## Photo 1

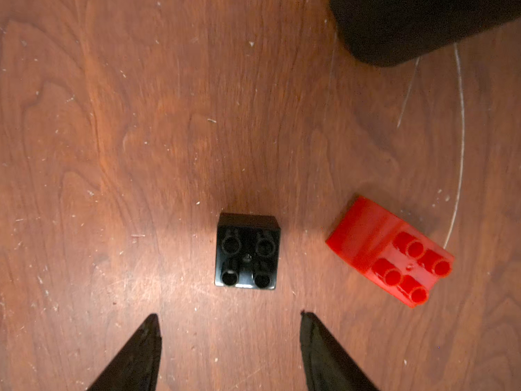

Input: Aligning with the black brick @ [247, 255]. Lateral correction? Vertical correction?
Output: Right: 6 mm and up: 9 mm.
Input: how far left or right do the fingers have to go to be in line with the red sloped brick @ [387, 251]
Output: Right: 77 mm.
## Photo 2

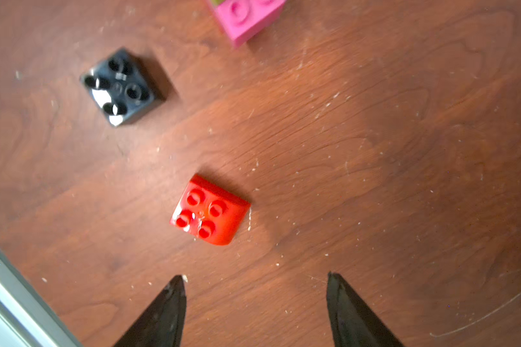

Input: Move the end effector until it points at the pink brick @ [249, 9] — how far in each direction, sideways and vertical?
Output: Left: 6 mm and up: 104 mm.
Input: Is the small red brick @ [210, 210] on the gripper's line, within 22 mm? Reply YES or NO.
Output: NO.
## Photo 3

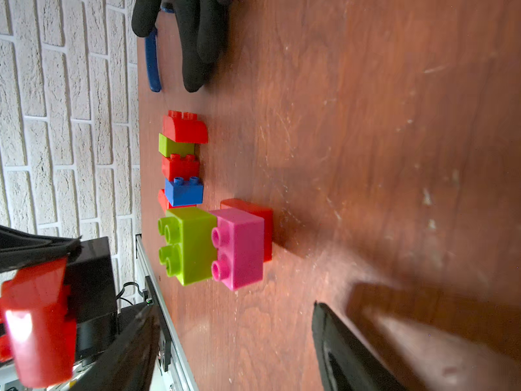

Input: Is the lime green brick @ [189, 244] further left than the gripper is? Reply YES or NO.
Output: YES.
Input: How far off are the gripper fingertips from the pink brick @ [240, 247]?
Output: ~28 mm.
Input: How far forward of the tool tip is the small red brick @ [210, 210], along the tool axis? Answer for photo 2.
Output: ~56 mm.
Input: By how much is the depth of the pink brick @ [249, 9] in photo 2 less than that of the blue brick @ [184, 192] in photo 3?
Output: 107 mm.
